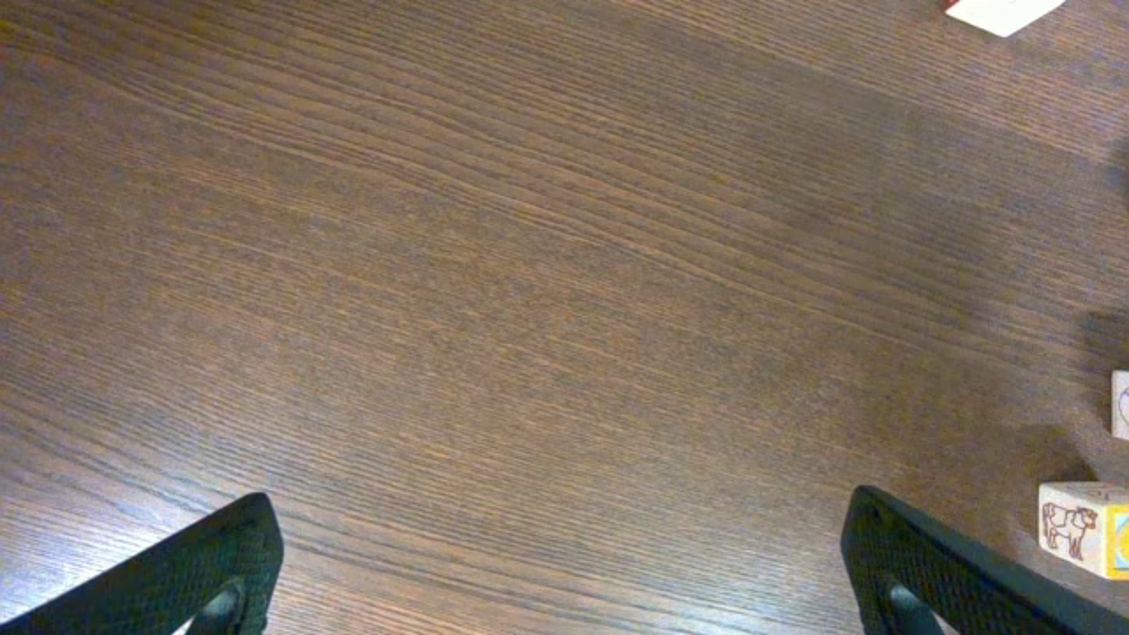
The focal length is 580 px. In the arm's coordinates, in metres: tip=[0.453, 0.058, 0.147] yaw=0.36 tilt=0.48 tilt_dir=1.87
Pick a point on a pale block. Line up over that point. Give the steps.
Pale block: pixel (1084, 508)
Going straight down, the gripper lands at: (553, 403)
Error right in the image ≈ 0.222 m
Error up in the image ≈ -0.042 m
Image right, in the arm's axes = (cos(yaw), sin(yaw)) = (cos(0.36), sin(0.36)) = (0.936, 0.352)
Image up, in the arm's axes = (-sin(yaw), cos(yaw)) = (-0.352, 0.936)
Move = error right × image right + error up × image up = 0.222 × (0.936, 0.352) + (-0.042) × (-0.352, 0.936) = (0.223, 0.039) m
New position = tip + move = (0.453, 0.058) + (0.223, 0.039) = (0.676, 0.097) m
Distance to move = √(0.223² + 0.039²) = 0.226 m
Lined up already (within 0.02 m)? 0.226 ≥ 0.02, so no
